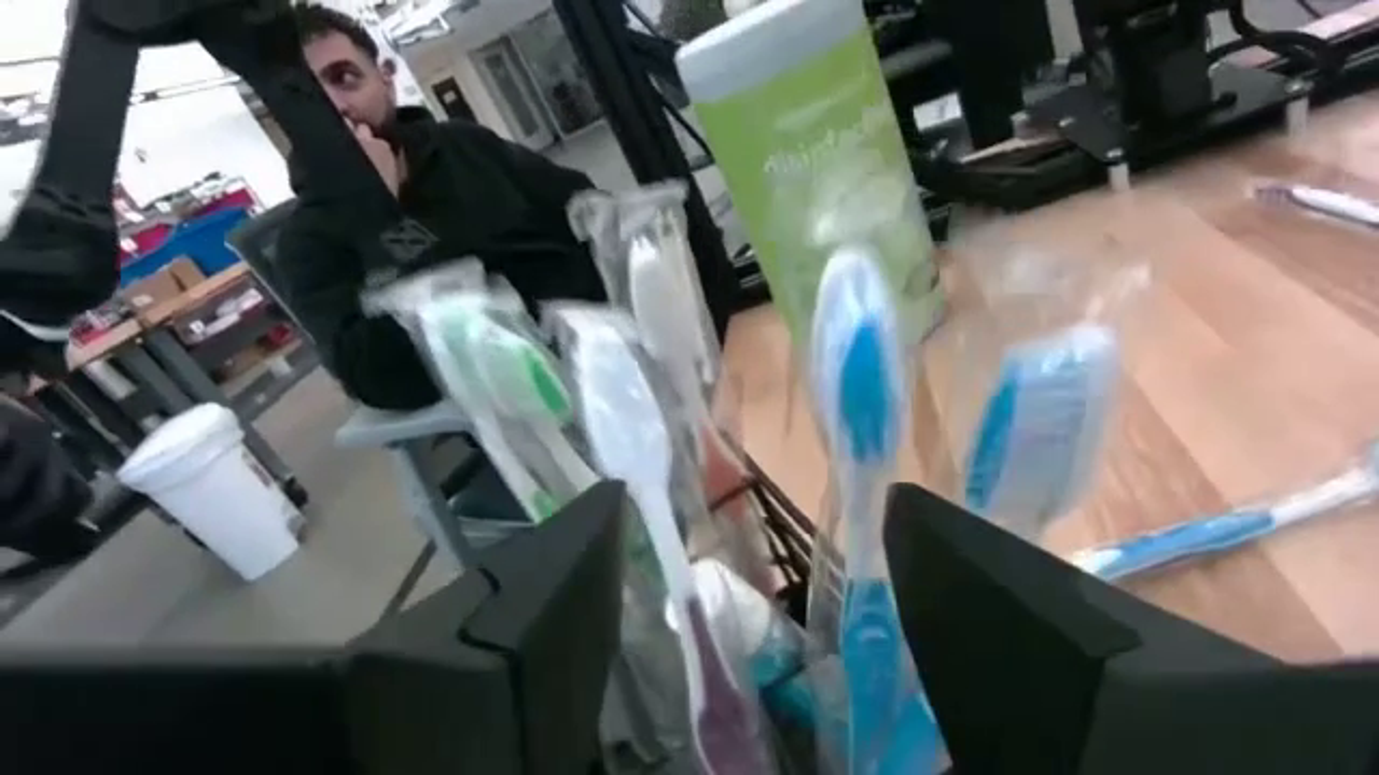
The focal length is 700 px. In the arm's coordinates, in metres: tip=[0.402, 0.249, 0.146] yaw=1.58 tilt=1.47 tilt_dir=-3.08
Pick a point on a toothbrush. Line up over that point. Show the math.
Toothbrush: at (1203, 537)
Where the gripper would land: (889, 749)
Offset right in the image ≈ 0.112 m
Offset up in the image ≈ 0.104 m
Image right, in the arm's axes = (cos(yaw), sin(yaw)) = (cos(1.58), sin(1.58)) = (-0.009, 1.000)
Image up, in the arm's axes = (-sin(yaw), cos(yaw)) = (-1.000, -0.009)
Move = offset right × image right + offset up × image up = 0.112 × (-0.009, 1.000) + 0.104 × (-1.000, -0.009) = (-0.105, 0.111) m
Goal = tip + move = (0.402, 0.249) + (-0.105, 0.111) = (0.297, 0.360) m
Length of the move = √((-0.105)² + 0.111²) = 0.153 m
Lined up before the move (within 0.02 m)? 0.153 ≥ 0.02, so no
